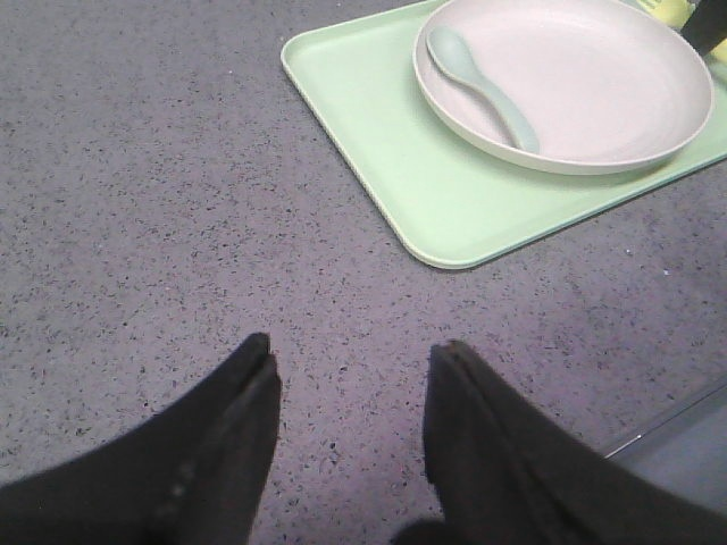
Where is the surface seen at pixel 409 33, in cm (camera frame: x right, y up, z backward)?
(4.0, 19.2, -50.2)

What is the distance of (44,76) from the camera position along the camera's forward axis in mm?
458

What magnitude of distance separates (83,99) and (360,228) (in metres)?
0.253

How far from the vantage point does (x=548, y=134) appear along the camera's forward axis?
0.420 meters

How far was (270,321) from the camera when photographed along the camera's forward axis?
1.061 feet

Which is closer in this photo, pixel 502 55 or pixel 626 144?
pixel 626 144

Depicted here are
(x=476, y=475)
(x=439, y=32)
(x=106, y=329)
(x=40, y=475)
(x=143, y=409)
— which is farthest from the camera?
(x=439, y=32)

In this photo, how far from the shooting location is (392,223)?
0.357 metres

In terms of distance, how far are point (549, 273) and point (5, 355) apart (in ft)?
1.040

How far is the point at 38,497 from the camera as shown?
0.063 metres

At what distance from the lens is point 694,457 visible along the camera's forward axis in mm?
280

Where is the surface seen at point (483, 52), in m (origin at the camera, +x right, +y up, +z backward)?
(0.103, 0.168, -0.484)

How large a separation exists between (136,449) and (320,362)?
0.781 ft

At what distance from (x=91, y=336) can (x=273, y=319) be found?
0.101 metres

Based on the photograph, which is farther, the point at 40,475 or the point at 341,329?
the point at 341,329

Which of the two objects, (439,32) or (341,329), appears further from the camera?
(439,32)

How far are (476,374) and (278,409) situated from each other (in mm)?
43

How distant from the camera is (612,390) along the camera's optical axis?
0.989 ft

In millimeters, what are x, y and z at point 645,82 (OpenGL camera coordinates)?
(230, 135, -460)

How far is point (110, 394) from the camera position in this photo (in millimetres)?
295

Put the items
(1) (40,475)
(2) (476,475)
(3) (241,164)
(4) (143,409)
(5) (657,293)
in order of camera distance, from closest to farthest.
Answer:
(1) (40,475) → (2) (476,475) → (4) (143,409) → (5) (657,293) → (3) (241,164)

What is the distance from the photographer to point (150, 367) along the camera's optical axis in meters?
0.305

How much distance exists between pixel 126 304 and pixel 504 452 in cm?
29.5
